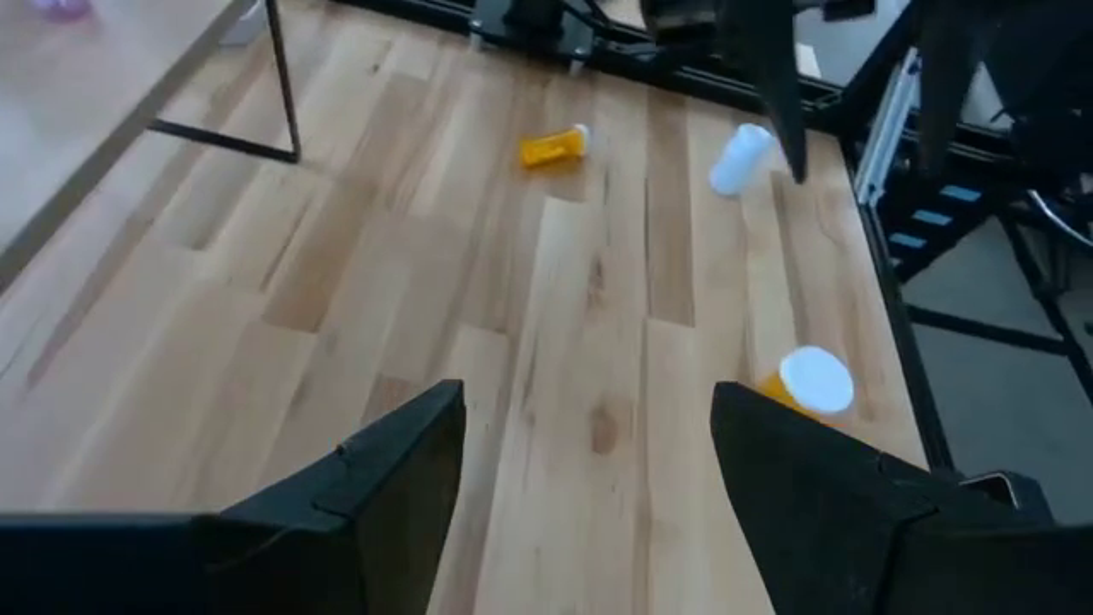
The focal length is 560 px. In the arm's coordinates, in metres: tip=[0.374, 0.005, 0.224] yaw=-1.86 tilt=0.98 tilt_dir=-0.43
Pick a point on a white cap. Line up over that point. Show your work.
White cap: pixel (813, 374)
Going straight down, the gripper lands at: (481, 595)
Offset right in the image ≈ 0.196 m
Offset up in the image ≈ 0.122 m
Image right, in the arm's axes = (cos(yaw), sin(yaw)) = (cos(-1.86), sin(-1.86)) = (-0.285, -0.958)
Image up, in the arm's axes = (-sin(yaw), cos(yaw)) = (0.958, -0.285)
Move = offset right * image right + offset up * image up = 0.196 * (-0.285, -0.958) + 0.122 * (0.958, -0.285) = (0.061, -0.223) m
Target = tip + move = (0.374, 0.005) + (0.061, -0.223) = (0.435, -0.218) m
Length of the move = sqrt(0.061^2 + (-0.223)^2) = 0.231 m
Lined up already (within 0.02 m)? 0.231 >= 0.02, so no
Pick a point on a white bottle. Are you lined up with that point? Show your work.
White bottle: pixel (748, 144)
Going straight down, the gripper lands at: (481, 595)
Offset right in the image ≈ 0.207 m
Offset up in the image ≈ 0.357 m
Image right, in the arm's axes = (cos(yaw), sin(yaw)) = (cos(-1.86), sin(-1.86)) = (-0.285, -0.958)
Image up, in the arm's axes = (-sin(yaw), cos(yaw)) = (0.958, -0.285)
Move = offset right * image right + offset up * image up = 0.207 * (-0.285, -0.958) + 0.357 * (0.958, -0.285) = (0.283, -0.300) m
Target = tip + move = (0.374, 0.005) + (0.283, -0.300) = (0.657, -0.295) m
Length of the move = sqrt(0.283^2 + (-0.300)^2) = 0.412 m
Lined up (within 0.02 m)? 0.412 >= 0.02, so no
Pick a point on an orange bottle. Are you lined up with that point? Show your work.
Orange bottle: pixel (564, 146)
Going straight down, the gripper lands at: (481, 595)
Offset right in the image ≈ 0.047 m
Offset up in the image ≈ 0.361 m
Image right, in the arm's axes = (cos(yaw), sin(yaw)) = (cos(-1.86), sin(-1.86)) = (-0.285, -0.958)
Image up, in the arm's axes = (-sin(yaw), cos(yaw)) = (0.958, -0.285)
Move = offset right * image right + offset up * image up = 0.047 * (-0.285, -0.958) + 0.361 * (0.958, -0.285) = (0.332, -0.148) m
Target = tip + move = (0.374, 0.005) + (0.332, -0.148) = (0.706, -0.143) m
Length of the move = sqrt(0.332^2 + (-0.148)^2) = 0.363 m
Lined up (within 0.02 m)? 0.363 >= 0.02, so no
